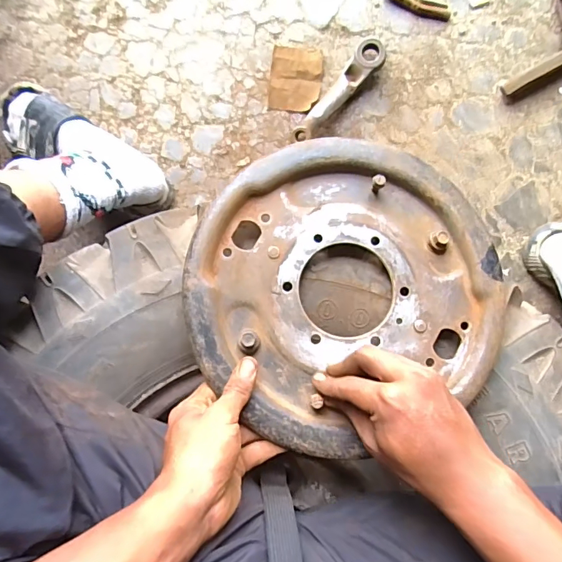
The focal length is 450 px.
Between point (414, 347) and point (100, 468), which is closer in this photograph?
point (100, 468)

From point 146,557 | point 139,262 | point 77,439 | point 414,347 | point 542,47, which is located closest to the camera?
point 146,557

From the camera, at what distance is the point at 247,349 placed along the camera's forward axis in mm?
407

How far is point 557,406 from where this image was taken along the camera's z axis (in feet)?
1.449

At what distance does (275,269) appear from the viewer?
0.430m

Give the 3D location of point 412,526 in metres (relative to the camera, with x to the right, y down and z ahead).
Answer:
(0.117, 0.218, 0.389)

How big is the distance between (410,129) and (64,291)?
1.712 feet

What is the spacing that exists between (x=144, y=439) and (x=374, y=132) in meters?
0.532

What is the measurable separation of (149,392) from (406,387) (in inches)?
10.45

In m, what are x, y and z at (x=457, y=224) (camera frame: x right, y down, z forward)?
(0.173, -0.055, 0.433)

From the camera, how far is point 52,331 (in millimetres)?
448

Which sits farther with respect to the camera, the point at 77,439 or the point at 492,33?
the point at 492,33

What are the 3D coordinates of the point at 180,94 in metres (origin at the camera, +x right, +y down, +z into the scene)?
(-0.149, -0.277, 0.675)

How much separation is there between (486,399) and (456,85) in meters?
0.477

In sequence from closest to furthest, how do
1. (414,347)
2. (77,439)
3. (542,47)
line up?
(77,439)
(414,347)
(542,47)

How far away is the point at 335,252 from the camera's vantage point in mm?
452

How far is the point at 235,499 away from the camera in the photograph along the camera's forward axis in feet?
1.143

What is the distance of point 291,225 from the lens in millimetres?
437

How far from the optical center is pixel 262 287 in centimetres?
42.6

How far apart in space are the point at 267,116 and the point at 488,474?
0.552 metres

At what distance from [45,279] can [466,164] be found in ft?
1.876

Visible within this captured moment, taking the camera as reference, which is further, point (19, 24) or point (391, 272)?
point (19, 24)

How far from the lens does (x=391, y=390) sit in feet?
1.070
